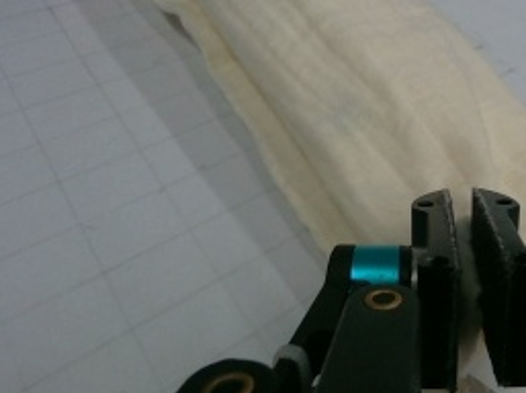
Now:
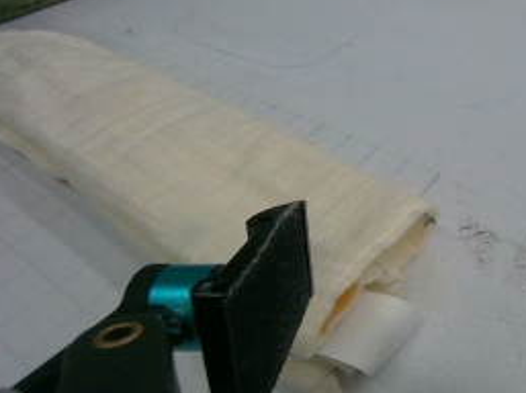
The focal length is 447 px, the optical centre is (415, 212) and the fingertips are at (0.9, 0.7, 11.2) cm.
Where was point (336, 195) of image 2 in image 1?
[506, 143]
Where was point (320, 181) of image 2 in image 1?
[486, 117]
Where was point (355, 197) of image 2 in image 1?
[525, 154]
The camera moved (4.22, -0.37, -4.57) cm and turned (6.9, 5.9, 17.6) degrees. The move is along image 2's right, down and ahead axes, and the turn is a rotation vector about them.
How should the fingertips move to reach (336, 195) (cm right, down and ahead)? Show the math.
In image 1: (506, 143)
Lens distortion: small
With the camera's turn undone = (506, 143) rotated by (-6.9, -5.9, -17.6) degrees = (442, 181)
Disparity in x = 442 - 336 = 106 px
Pixels from centre = 442 - 415 = 27 px
Depth = (focal length * move right - pixels from centre * move ahead) / disparity = (447 * 4.22 - 27 * (-4.57)) / 106 = (1886.34 - (-123.39)) / 106 = 2009.73 / 106 = 19.0 cm
Right of the camera = (x - centre x) * depth / focal length = (336 - 415) * 19.0 / 447 = -3.4 cm
Down from the camera = (y - centre y) * depth / focal length = (195 - 212) * 19.0 / 447 = -0.7 cm
Offset = (right, down, depth) - fingertips = (-3.4, -0.7, 19.0) - (0.9, 0.7, 11.2) = (-4.3, -1.4, 7.8) cm
Would closing now pinch that exact spot? no
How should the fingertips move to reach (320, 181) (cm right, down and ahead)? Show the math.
In image 1: (486, 117)
Lens distortion: small
With the camera's turn undone = (486, 117) rotated by (-6.9, -5.9, -17.6) degrees = (416, 162)
Disparity in x = 416 - 320 = 96 px
Pixels from centre = 416 - 415 = 1 px
Depth = (focal length * move right - pixels from centre * move ahead) / disparity = (447 * 4.22 - 1 * (-4.57)) / 96 = (1886.34 - (-4.57)) / 96 = 1890.91 / 96 = 19.7 cm
Right of the camera = (x - centre x) * depth / focal length = (320 - 415) * 19.7 / 447 = -4.2 cm
Down from the camera = (y - centre y) * depth / focal length = (181 - 212) * 19.7 / 447 = -1.4 cm
Offset = (right, down, depth) - fingertips = (-4.2, -1.4, 19.7) - (0.9, 0.7, 11.2) = (-5.1, -2.1, 8.5) cm
Would closing now pinch that exact spot? no
